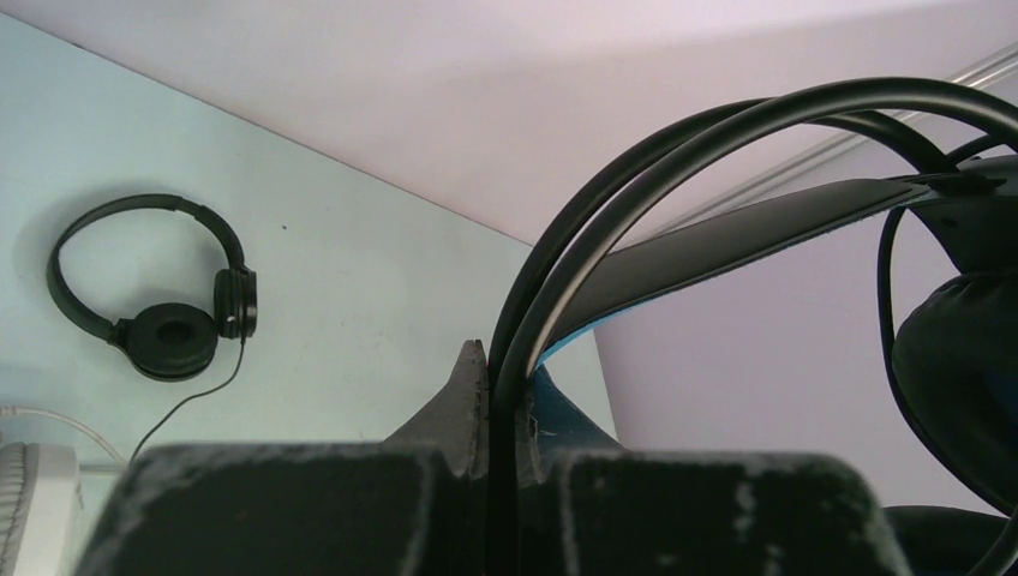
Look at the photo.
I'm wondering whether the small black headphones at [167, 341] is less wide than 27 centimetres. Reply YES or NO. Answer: YES
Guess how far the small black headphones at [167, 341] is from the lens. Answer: 44.4 centimetres
